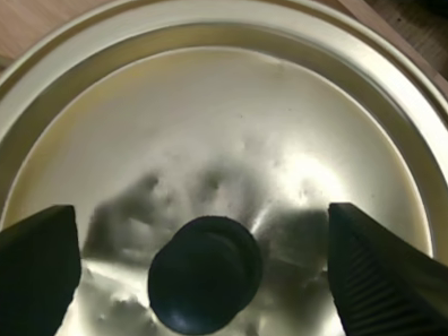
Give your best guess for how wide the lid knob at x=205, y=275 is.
about 2.4 cm
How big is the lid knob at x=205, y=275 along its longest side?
about 3.4 cm
